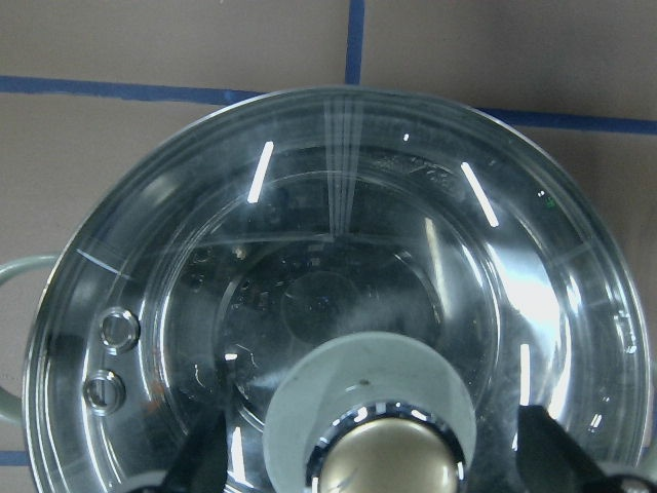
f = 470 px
In camera coordinates, point [399, 77] has a depth of 31.0 centimetres.
From the viewpoint of this photo, point [166, 302] is 22.3 centimetres away.
Measured from the camera, the farther of point [636, 152] and point [75, 479] is point [636, 152].
The distance separating point [636, 152] and point [399, 77] is roughly 17.4 centimetres.
Point [265, 275] appears at a camera distance of 25.7 centimetres.
